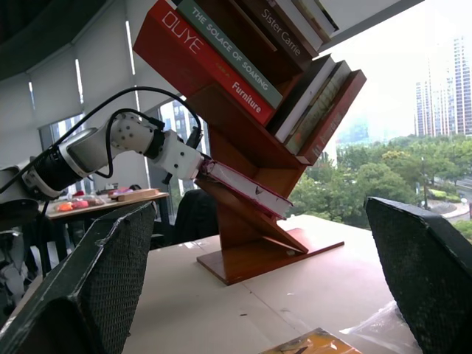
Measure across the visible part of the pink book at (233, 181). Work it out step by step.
Actual size ≈ 16.7 cm
Edges: (203, 164), (285, 211)
Size in pixels = √((285 − 203)² + (211 − 164)²) = 95 px
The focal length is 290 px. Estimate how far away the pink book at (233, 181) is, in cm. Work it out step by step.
Distance from the camera = focal length × actual size ÷ size in pixels = 290 × 16.7 ÷ 95 = 51.0 cm
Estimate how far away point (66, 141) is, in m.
0.442
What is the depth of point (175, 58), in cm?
44.0
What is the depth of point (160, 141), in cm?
46.1
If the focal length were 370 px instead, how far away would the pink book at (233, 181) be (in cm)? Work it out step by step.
Distance from the camera = focal length × actual size ÷ size in pixels = 370 × 16.7 ÷ 95 = 65.0 cm
